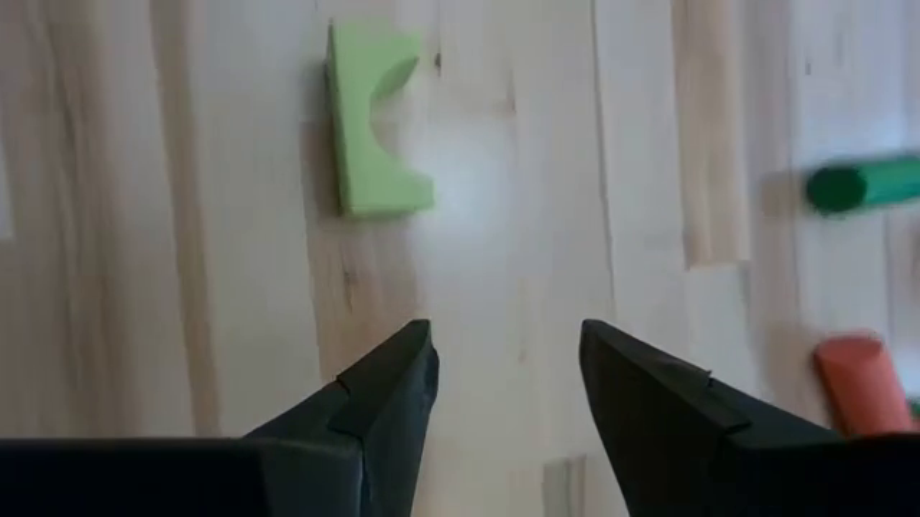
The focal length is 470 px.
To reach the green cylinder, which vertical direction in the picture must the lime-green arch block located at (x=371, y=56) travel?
Down.

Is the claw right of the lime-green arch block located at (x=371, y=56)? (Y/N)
Y.

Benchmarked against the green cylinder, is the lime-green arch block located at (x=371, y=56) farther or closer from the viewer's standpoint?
Closer.

